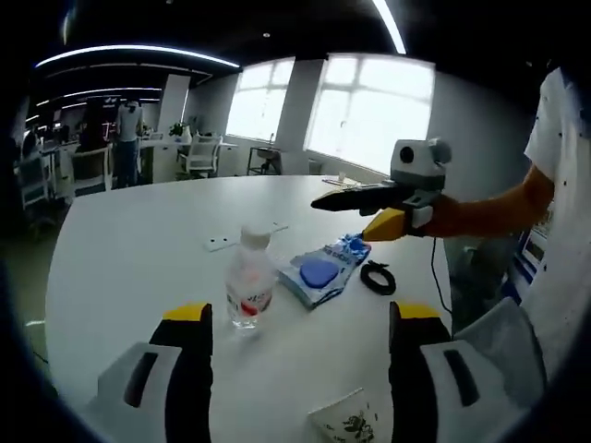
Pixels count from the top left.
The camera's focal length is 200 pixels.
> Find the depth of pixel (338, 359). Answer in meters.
0.239 meters
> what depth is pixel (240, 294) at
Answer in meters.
0.209 meters
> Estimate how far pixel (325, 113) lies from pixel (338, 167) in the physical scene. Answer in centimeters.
91.9 centimeters
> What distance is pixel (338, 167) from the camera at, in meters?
2.713 meters
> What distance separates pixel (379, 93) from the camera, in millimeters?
2118 millimeters
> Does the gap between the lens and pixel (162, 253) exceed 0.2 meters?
Yes
